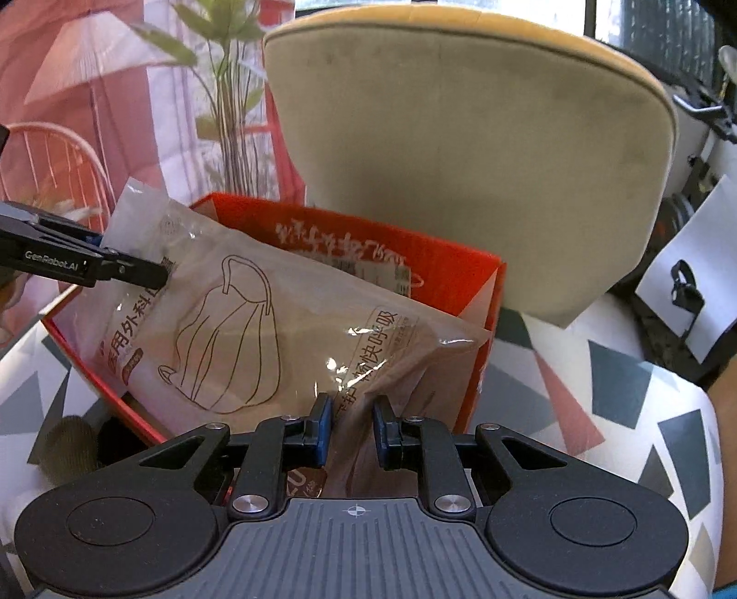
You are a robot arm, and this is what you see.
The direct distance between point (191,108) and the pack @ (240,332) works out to 58 cm.
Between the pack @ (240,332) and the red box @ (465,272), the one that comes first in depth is the pack.
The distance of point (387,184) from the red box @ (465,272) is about 13 cm.
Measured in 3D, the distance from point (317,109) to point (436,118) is 13 cm.
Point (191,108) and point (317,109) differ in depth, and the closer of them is point (317,109).
